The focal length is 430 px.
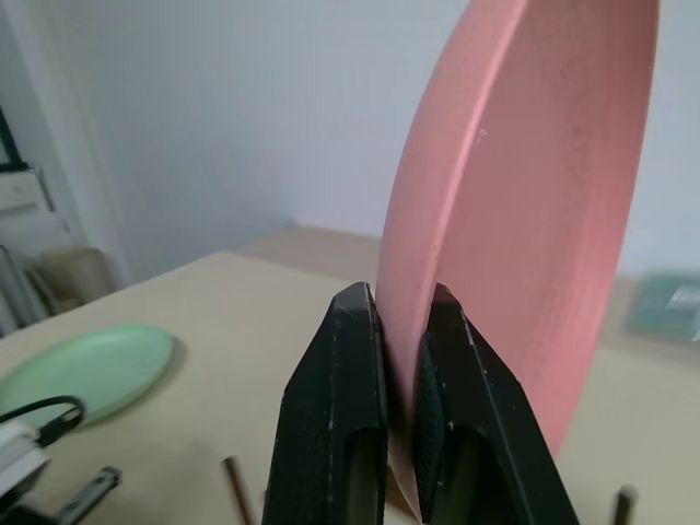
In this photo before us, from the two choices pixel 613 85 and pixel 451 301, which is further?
pixel 613 85

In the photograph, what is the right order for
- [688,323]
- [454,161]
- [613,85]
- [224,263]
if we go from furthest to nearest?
[224,263] > [688,323] > [613,85] > [454,161]

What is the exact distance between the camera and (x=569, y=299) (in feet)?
0.644

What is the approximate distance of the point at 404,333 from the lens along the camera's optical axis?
0.069 metres

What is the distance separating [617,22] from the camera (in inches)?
5.56

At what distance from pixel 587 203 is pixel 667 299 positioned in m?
0.418

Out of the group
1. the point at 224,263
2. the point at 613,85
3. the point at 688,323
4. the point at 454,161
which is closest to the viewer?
the point at 454,161

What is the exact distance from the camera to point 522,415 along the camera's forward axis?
0.062 metres

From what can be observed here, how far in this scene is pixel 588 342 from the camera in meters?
0.198

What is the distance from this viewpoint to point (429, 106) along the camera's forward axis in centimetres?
7.2

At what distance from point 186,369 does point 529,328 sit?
1.415ft

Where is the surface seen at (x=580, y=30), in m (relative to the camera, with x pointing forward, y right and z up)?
(0.136, 0.075, 0.074)

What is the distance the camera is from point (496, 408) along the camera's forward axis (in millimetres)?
61

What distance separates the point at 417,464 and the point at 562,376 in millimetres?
155

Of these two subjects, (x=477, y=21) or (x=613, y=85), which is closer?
(x=477, y=21)

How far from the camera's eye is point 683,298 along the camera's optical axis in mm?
491

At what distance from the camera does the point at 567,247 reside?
189 mm

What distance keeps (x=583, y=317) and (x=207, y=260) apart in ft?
2.559

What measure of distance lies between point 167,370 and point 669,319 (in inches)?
22.47

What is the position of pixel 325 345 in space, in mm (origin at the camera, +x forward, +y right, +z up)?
(68, -3, -13)

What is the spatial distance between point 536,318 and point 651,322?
37.2 cm

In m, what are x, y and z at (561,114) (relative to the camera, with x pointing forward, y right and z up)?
(0.152, 0.077, 0.053)
